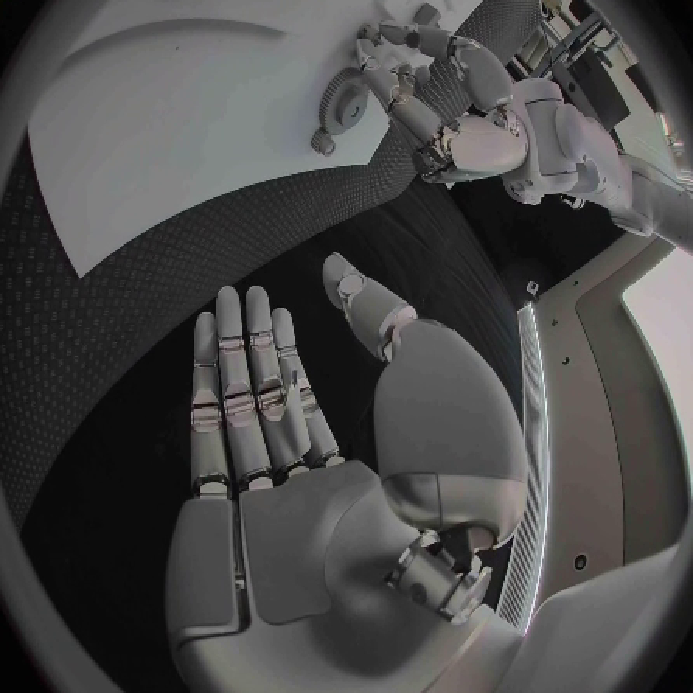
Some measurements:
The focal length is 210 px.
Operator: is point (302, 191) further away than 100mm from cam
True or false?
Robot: true
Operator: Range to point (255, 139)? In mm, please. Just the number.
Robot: 126
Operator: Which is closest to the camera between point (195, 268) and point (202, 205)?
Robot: point (202, 205)
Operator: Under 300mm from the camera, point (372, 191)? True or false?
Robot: false
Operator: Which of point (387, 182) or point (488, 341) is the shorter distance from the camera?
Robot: point (387, 182)
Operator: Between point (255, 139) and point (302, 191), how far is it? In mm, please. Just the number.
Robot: 123
